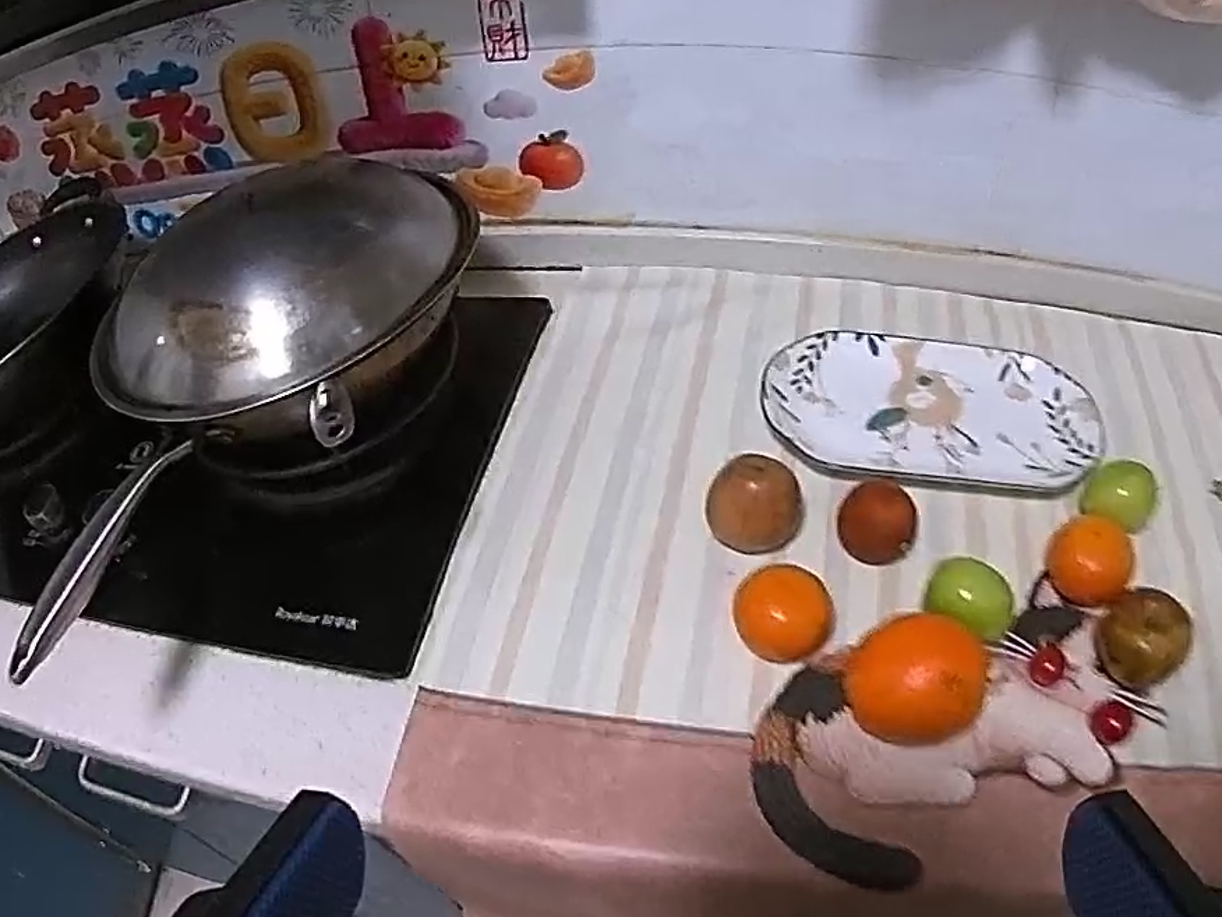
Compared with the right side of the image, does the left side show more or less of the patterned oval plate near x=861, y=402?
less

Would shoving the patterned oval plate near x=861, y=402 rightward bring it closer to the middle of the picture?
no

If a label said the small orange near x=784, y=610 is shorter than the patterned oval plate near x=861, y=402, would the label be inaccurate?
no

If you could just squeeze the small orange near x=784, y=610 through an opening, would the patterned oval plate near x=861, y=402 make it through that same opening?
no

